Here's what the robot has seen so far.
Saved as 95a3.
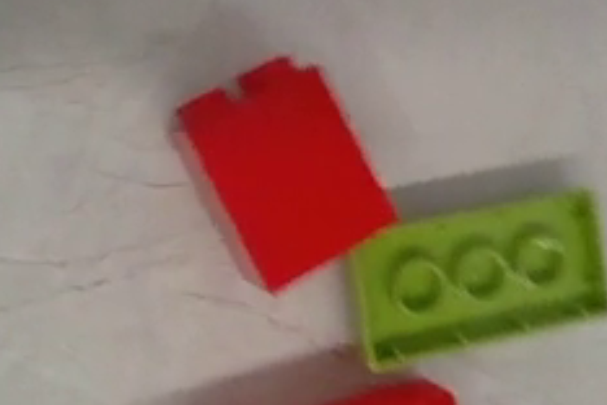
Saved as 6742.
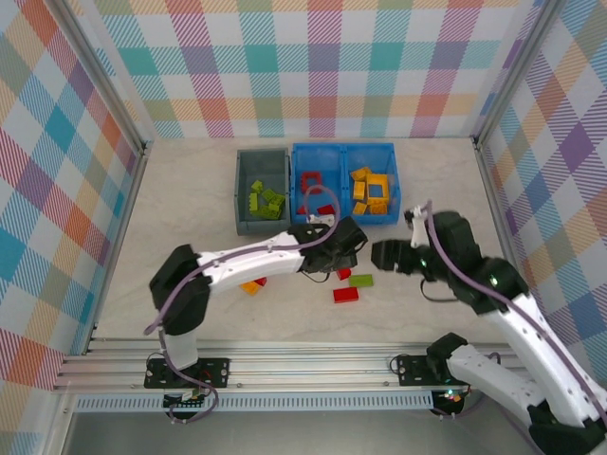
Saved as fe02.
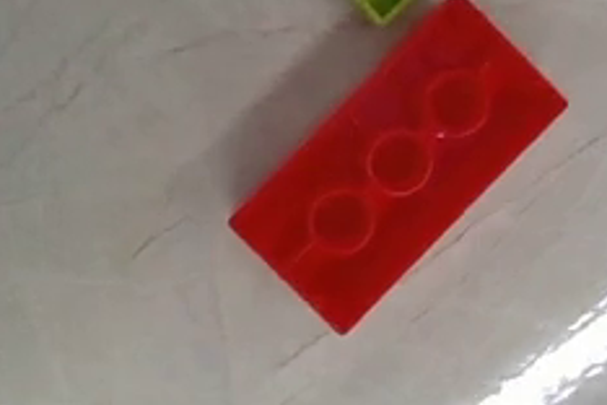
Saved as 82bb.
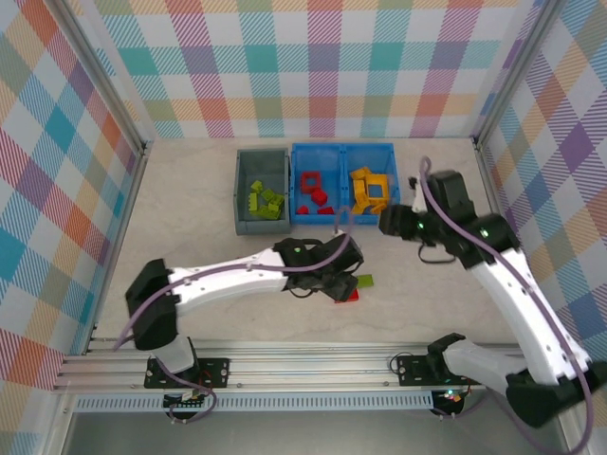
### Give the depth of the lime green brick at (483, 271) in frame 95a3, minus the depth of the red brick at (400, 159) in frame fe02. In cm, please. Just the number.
4.7

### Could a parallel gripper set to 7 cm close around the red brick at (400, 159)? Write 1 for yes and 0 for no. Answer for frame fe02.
1

